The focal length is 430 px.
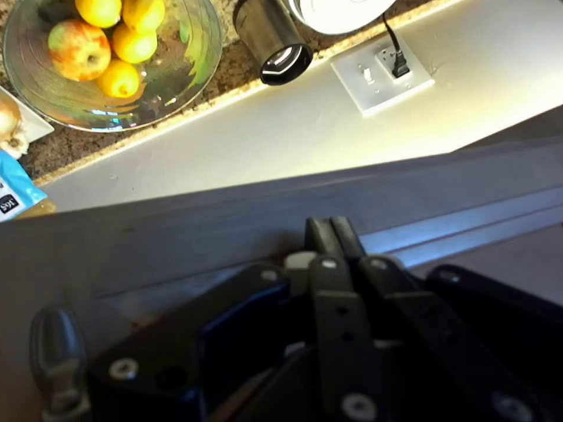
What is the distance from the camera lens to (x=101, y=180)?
0.738m

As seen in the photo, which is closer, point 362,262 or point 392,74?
point 362,262

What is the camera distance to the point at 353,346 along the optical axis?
87 mm

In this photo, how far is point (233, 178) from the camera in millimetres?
714

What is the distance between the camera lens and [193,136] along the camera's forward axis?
0.749 m

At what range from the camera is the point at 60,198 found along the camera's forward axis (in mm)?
734

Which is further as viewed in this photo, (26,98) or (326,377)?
(26,98)

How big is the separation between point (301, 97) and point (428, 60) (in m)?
0.221

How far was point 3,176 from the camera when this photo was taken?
0.671 meters

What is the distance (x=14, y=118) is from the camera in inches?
24.84

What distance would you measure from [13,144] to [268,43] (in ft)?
1.509

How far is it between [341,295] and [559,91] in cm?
75.4

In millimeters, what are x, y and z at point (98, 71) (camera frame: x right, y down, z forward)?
(-271, -207, 619)

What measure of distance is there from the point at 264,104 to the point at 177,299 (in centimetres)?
64.0

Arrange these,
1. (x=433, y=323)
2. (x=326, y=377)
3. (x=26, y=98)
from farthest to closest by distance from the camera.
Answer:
(x=26, y=98), (x=433, y=323), (x=326, y=377)

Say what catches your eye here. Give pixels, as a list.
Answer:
- handle (60, 339)

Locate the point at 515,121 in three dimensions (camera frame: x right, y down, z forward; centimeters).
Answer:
(36.0, -13.8, 69.1)

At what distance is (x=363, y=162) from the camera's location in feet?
2.289
